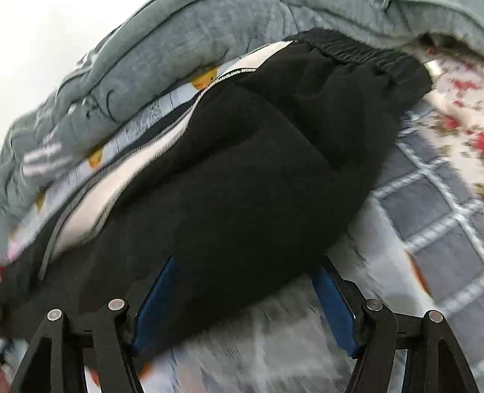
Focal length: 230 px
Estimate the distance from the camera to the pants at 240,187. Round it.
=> 13 centimeters
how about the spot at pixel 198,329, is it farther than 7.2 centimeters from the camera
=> Yes
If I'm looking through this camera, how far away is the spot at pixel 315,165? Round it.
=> 12 centimeters
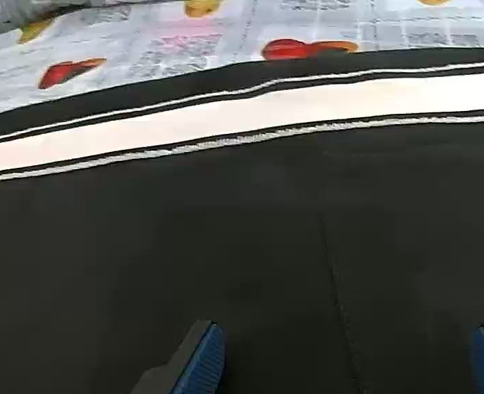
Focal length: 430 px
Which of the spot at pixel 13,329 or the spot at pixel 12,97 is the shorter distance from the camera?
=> The spot at pixel 13,329
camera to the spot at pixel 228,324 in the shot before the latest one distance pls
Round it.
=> 11 centimeters
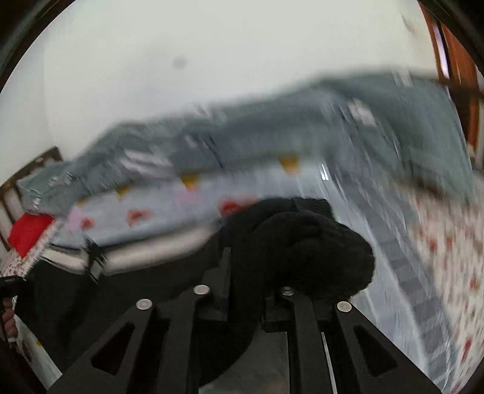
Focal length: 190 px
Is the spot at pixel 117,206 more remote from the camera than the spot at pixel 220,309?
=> Yes
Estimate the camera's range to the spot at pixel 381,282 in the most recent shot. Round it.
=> 16 centimeters
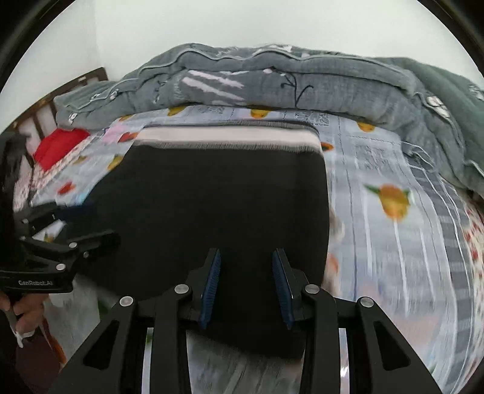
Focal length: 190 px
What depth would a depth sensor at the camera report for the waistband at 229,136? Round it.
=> 22 centimeters
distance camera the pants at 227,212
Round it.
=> 16 centimeters
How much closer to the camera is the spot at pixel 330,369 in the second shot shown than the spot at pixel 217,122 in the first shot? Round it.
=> 4 centimeters
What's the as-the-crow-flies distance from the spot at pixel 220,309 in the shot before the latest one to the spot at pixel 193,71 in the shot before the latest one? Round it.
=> 78 centimeters
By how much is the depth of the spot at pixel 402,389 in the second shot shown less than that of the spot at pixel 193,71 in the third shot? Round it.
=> 45 centimeters
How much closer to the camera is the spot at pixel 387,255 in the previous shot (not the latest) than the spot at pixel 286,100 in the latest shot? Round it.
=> 17 centimeters
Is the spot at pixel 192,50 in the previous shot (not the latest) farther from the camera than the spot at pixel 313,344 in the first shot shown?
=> Yes
